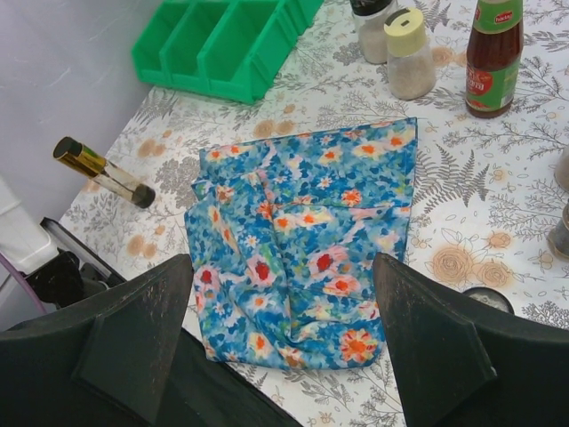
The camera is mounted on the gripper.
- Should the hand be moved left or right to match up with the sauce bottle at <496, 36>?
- Right, no doubt.
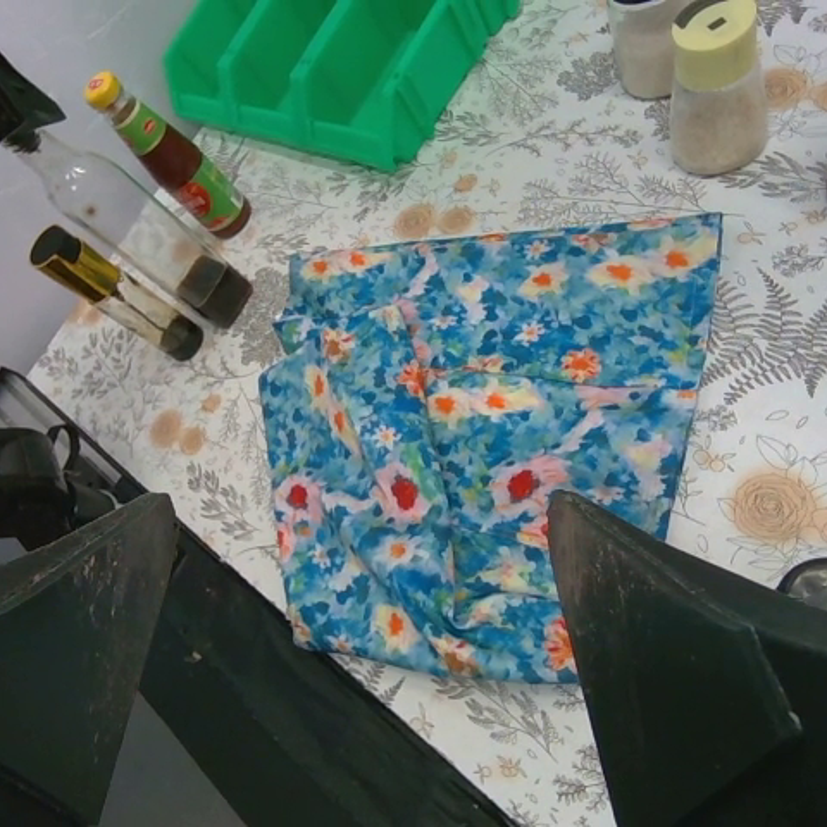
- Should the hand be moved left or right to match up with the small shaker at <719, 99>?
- Right, no doubt.
